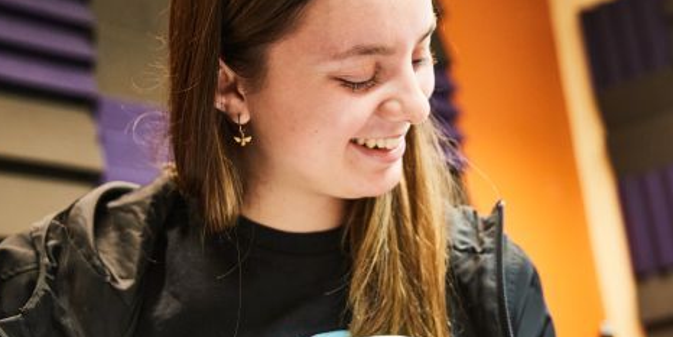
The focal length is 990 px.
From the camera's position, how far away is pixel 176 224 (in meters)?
1.38

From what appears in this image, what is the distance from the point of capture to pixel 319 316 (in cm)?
130

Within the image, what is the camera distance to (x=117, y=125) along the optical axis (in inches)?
92.5

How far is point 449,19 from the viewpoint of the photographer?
3613mm

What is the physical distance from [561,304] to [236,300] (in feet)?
8.48

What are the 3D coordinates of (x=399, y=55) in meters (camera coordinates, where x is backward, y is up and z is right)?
(-1.19, 0.14, 0.08)

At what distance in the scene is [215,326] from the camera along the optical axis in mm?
1299

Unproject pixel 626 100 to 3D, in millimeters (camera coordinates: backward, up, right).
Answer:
(-3988, 279, 1188)

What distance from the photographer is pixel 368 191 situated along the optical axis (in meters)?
1.24

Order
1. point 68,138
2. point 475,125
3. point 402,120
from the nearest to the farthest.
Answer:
point 402,120
point 68,138
point 475,125

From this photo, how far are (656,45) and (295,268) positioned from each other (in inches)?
117

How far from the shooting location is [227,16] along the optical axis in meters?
1.26

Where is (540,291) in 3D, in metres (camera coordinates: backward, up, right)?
(-1.35, -0.17, 0.28)

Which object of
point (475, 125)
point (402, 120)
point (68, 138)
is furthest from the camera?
point (475, 125)

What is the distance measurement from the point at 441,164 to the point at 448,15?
226 centimetres

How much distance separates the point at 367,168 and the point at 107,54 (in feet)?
4.29

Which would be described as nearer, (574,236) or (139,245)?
(139,245)

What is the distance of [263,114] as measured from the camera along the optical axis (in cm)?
129

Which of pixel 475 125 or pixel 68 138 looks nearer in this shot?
pixel 68 138

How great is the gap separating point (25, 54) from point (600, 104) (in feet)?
8.42

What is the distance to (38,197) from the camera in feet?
7.08

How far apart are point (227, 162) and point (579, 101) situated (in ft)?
10.3

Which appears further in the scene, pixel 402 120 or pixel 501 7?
pixel 501 7
